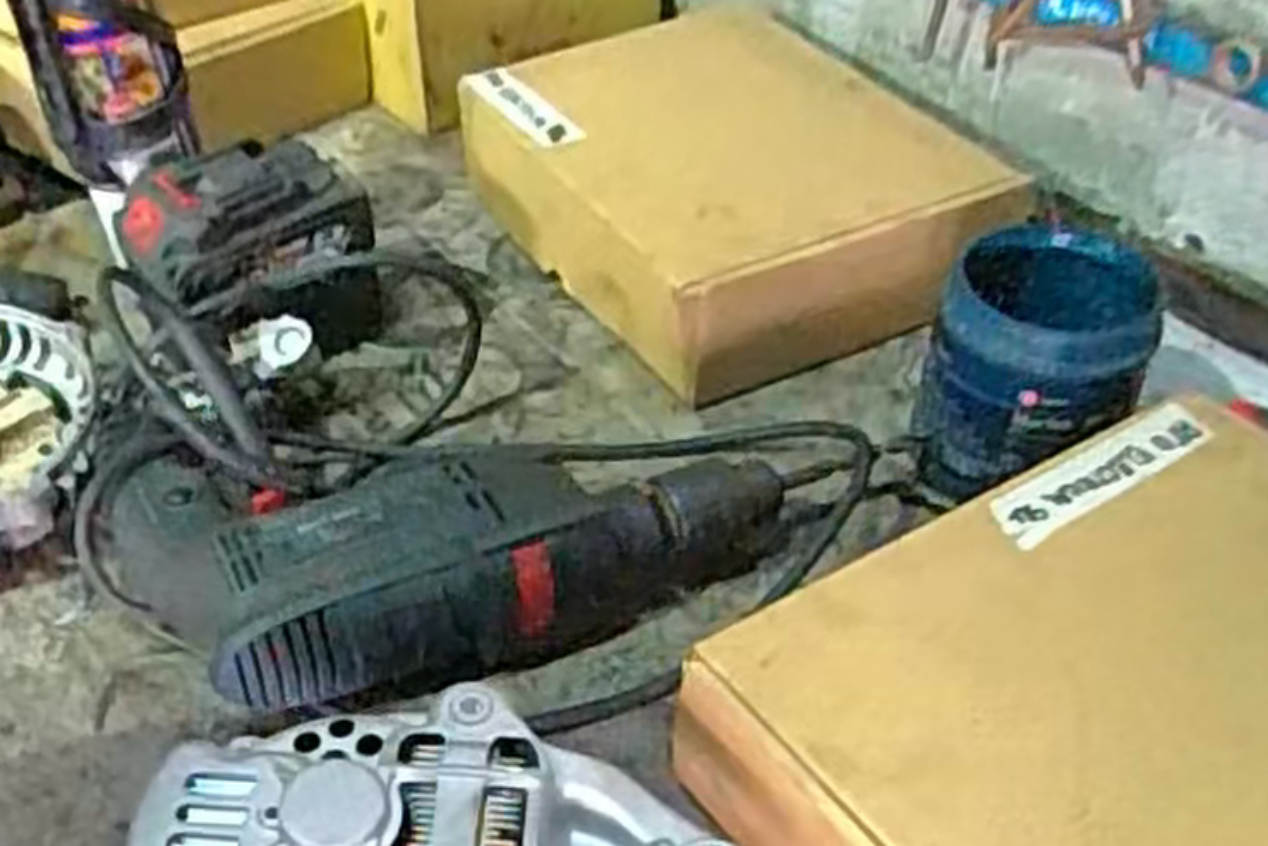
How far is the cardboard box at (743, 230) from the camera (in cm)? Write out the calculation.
Endpoints: (568, 48), (893, 340)
True size: about 24.7 cm
Apparent size = sqrt((893 - 568)^2 + (340 - 48)^2) = 437 px
Focal length: about 1320 px
Distance = focal length * true size / apparent size = 1320 * 24.7 / 437 = 74.6 cm
